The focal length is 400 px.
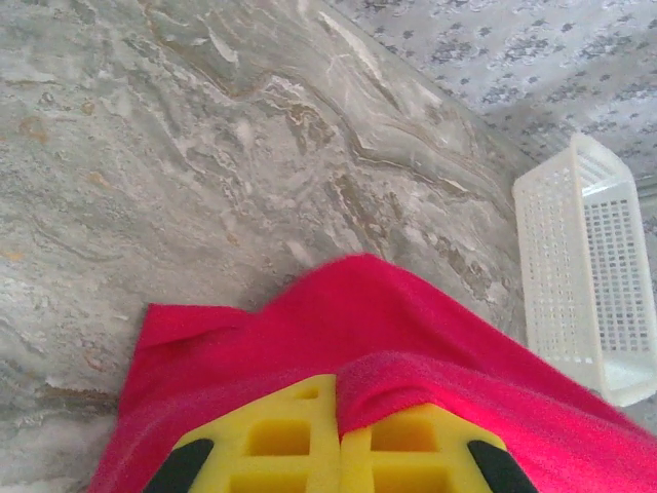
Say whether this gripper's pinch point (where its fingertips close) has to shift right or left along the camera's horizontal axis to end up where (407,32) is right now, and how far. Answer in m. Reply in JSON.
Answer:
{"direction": "right", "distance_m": 0.084}

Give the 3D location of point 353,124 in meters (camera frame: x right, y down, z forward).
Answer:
(0.020, -0.124, 0.408)

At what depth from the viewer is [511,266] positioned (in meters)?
0.572

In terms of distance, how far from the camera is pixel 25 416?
0.698 ft

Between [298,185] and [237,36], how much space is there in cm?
13.3

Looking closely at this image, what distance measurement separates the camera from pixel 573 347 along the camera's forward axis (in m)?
0.491

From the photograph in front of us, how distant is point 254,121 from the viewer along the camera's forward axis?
0.333 metres

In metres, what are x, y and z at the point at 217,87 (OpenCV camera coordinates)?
(-0.092, -0.125, 0.315)

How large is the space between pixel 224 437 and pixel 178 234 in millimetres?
237

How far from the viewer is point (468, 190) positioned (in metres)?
0.530

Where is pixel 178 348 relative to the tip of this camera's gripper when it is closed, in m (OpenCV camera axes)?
(-0.102, 0.031, 0.167)

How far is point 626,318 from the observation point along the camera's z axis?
64.2 centimetres

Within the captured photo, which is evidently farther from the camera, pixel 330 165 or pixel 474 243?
pixel 474 243

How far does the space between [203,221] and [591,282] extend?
445 millimetres

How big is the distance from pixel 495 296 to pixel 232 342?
387 millimetres

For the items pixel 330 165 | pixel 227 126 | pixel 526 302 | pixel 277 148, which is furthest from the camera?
pixel 526 302

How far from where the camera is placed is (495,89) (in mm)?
547

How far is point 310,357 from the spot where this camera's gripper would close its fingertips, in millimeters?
182

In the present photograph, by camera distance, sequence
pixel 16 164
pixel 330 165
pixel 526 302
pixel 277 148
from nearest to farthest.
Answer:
pixel 16 164, pixel 277 148, pixel 330 165, pixel 526 302

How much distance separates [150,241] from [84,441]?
12.3 centimetres

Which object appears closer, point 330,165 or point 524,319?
point 330,165

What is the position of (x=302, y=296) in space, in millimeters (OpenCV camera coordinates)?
(-23, 37, 304)

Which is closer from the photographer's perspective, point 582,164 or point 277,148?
point 277,148

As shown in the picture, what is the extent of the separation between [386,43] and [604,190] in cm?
47.4

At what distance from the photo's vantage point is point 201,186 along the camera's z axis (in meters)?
0.296

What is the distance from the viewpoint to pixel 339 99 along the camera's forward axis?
401mm

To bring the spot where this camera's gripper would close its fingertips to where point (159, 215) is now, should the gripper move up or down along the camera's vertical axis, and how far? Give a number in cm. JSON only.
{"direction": "up", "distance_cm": 5.7}
